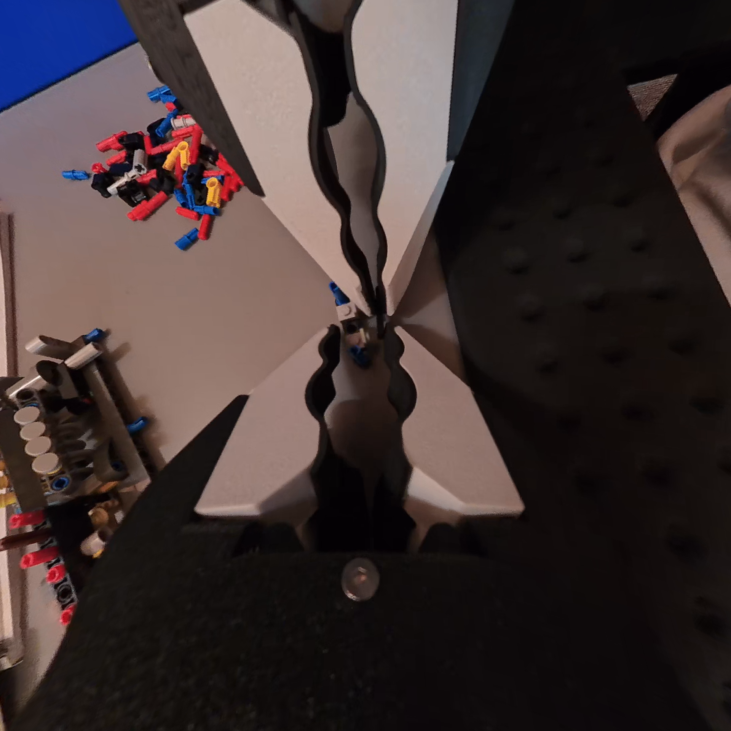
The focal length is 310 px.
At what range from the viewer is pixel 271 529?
0.198 ft

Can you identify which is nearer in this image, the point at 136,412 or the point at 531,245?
the point at 531,245

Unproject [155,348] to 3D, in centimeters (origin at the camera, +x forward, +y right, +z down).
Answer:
(17.3, -11.8, -0.9)

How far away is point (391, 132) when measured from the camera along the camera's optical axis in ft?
0.280

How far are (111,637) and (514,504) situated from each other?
0.073m

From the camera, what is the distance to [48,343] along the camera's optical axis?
0.523 ft

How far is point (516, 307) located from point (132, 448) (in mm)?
192

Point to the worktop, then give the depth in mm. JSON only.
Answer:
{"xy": [198, 316], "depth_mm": 173}

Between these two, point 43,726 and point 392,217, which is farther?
point 392,217

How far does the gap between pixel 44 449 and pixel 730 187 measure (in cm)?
31.4

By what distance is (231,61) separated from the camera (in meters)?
0.077

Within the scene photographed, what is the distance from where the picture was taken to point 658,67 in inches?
7.41

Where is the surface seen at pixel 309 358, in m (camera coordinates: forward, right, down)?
(0.112, -0.021, -0.003)

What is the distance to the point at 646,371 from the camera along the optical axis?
0.371ft

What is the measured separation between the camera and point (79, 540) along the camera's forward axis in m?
0.128

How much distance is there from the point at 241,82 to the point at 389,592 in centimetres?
11.9

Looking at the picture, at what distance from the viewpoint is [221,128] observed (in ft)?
0.284

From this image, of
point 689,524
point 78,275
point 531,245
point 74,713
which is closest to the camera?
point 74,713
